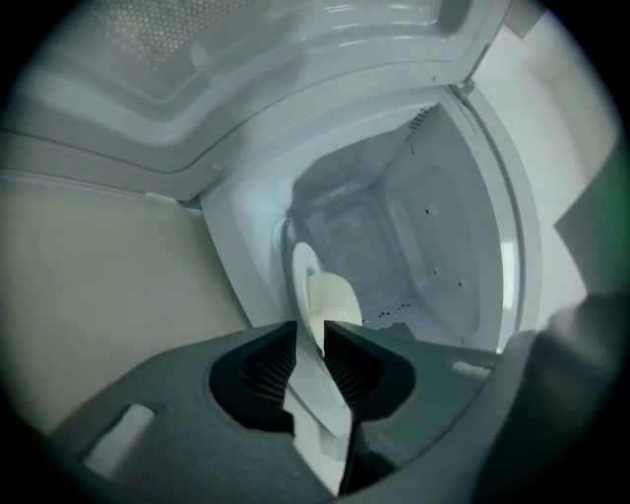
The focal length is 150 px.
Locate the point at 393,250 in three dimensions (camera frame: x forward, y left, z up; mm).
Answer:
(329, -195, -1)

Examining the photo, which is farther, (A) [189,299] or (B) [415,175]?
(B) [415,175]

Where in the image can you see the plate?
(301, 280)

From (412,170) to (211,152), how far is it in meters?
0.21

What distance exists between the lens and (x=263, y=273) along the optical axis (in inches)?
4.13

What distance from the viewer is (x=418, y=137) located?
10.5 centimetres

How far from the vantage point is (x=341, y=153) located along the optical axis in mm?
145

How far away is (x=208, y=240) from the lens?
110 mm

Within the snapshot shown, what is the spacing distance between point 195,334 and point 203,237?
74 millimetres

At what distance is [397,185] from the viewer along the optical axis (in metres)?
0.22

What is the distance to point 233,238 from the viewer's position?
10.0cm

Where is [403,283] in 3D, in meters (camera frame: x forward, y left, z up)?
(0.329, -0.226, -0.084)

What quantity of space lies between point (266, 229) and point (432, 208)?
0.22 metres

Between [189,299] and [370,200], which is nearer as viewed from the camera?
[189,299]

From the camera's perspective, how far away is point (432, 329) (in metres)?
0.20

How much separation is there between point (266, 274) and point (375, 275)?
0.31 metres

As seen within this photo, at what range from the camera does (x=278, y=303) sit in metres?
0.11

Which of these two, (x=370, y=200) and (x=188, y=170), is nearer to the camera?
(x=188, y=170)
